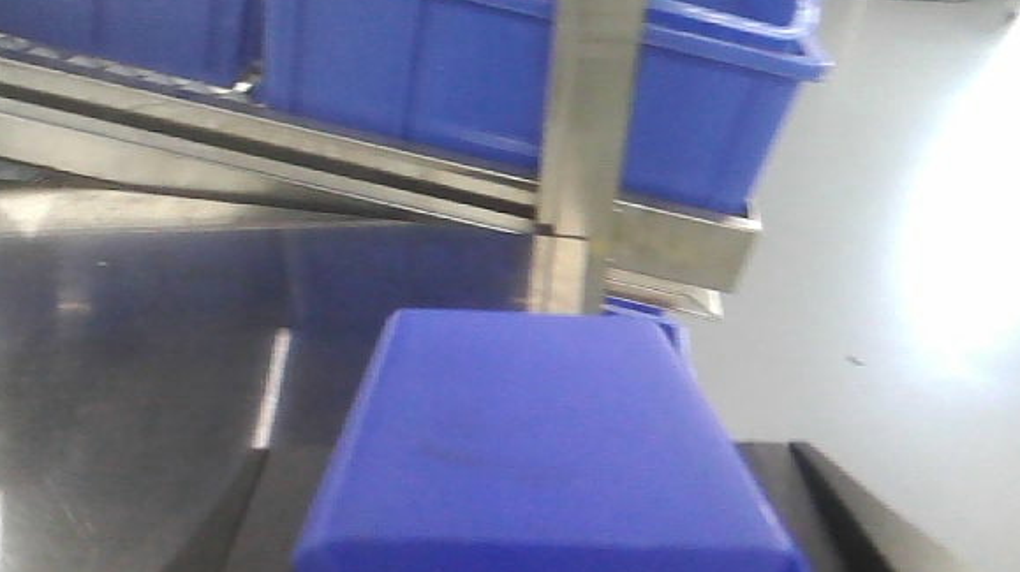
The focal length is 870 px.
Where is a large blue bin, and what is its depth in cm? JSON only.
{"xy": [541, 539], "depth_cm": 6.9}
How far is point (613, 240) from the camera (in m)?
0.72
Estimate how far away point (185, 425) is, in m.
0.48
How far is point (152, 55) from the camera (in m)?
0.74
